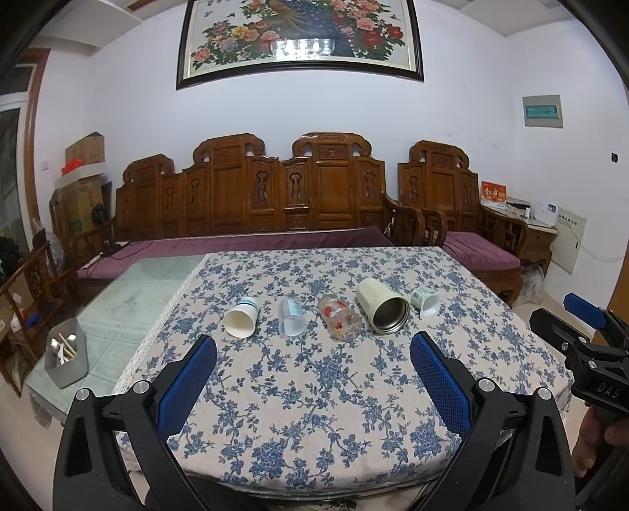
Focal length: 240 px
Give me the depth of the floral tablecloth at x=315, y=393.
Approx. 0.366 metres.
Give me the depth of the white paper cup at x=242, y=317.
Approx. 0.481 metres.
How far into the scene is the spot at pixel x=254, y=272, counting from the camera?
Approx. 0.782 metres.
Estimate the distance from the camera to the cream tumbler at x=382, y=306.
Approx. 0.515 metres.
